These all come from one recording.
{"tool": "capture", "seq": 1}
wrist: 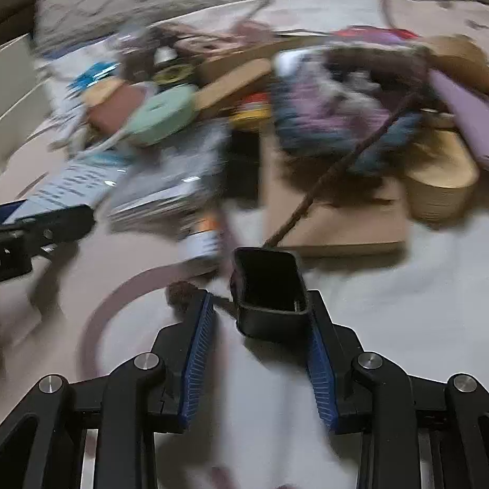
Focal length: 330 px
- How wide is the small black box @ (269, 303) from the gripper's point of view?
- around 2.5 centimeters
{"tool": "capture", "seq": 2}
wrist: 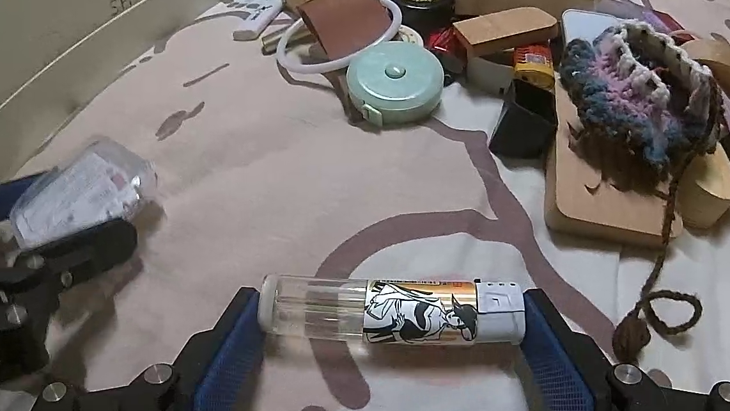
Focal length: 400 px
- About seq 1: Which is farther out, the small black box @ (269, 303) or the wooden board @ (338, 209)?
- the wooden board
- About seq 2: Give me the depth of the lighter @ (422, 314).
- around 10.8 centimeters
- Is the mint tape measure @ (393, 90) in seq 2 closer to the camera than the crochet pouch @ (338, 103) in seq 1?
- no
